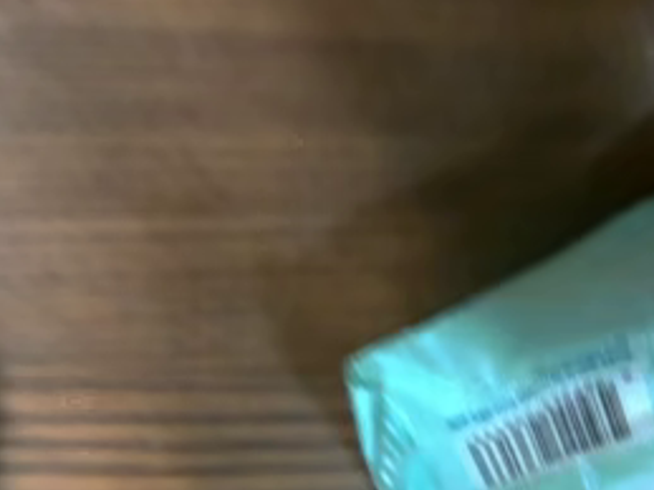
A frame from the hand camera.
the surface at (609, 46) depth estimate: 129 mm
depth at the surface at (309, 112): 119 mm
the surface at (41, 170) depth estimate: 111 mm
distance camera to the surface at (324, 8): 114 mm
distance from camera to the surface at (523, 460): 129 mm
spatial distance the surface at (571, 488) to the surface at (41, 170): 94 mm
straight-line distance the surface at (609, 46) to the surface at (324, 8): 46 mm
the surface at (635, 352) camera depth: 127 mm
